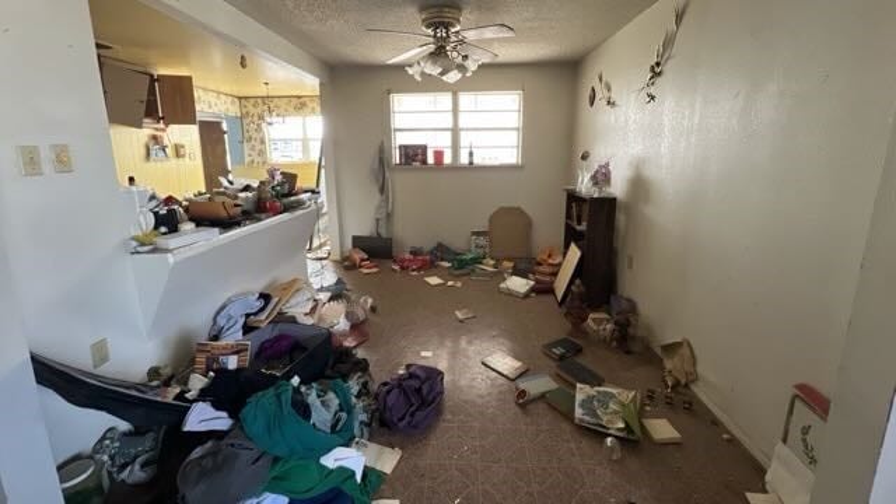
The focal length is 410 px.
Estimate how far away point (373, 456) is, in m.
1.95
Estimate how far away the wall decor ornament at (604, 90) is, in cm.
392.5
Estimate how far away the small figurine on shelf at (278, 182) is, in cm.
331.4
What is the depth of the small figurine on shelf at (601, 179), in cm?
375.1
